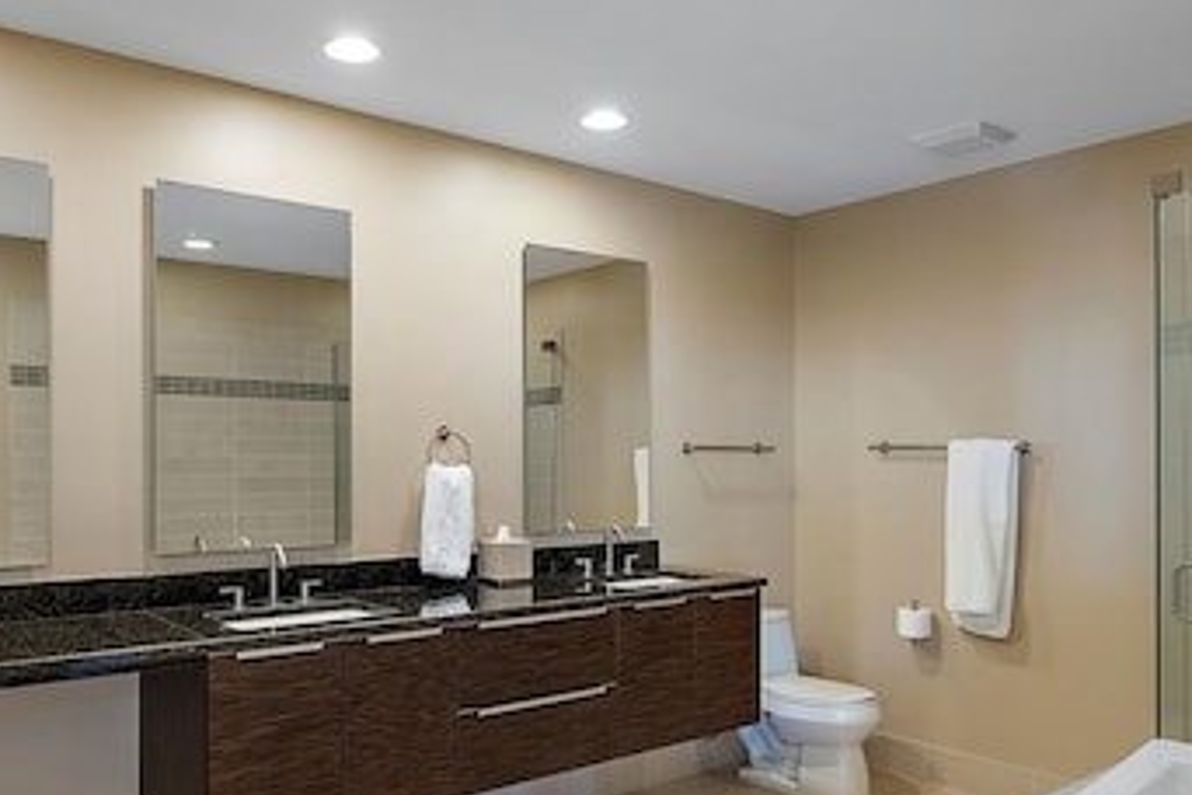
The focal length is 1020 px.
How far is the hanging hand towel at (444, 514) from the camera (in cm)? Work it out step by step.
Opposite edges: (447, 463), (447, 580)
True size ≈ 38.6 cm
Size in pixels = 580 − 463 = 117 px
Depth = focal length × true size ÷ size in pixels = 1020 × 38.6 ÷ 117 = 336.5 cm
